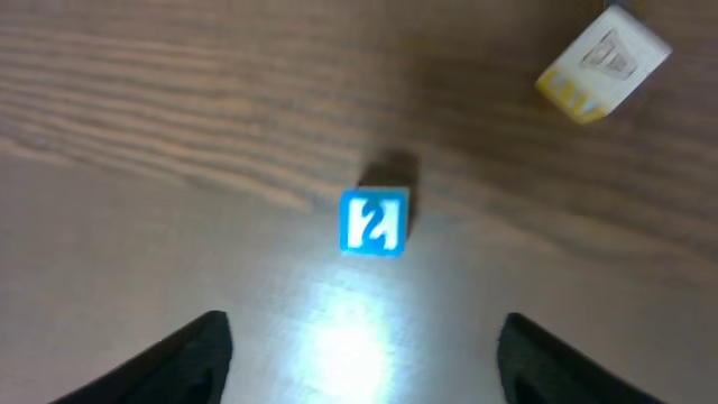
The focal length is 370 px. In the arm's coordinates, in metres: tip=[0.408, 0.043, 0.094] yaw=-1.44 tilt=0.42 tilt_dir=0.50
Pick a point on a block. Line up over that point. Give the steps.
Block: pixel (373, 207)
Where the gripper would land: (391, 254)
Gap right in the picture ≈ -0.005 m
Gap up in the picture ≈ 0.028 m
Picture right, in the arm's axes = (cos(yaw), sin(yaw)) = (cos(-1.44), sin(-1.44)) = (0.130, -0.991)
Picture up, in the arm's axes = (-sin(yaw), cos(yaw)) = (0.991, 0.130)
Move = gap right × picture right + gap up × picture up = -0.005 × (0.130, -0.991) + 0.028 × (0.991, 0.130) = (0.027, 0.009) m
New position = tip + move = (0.408, 0.043) + (0.027, 0.009) = (0.435, 0.052) m
Length of the move = √(0.027² + 0.009²) = 0.028 m
Lined up to begin with (within 0.02 m)? 0.028 ≥ 0.02, so no
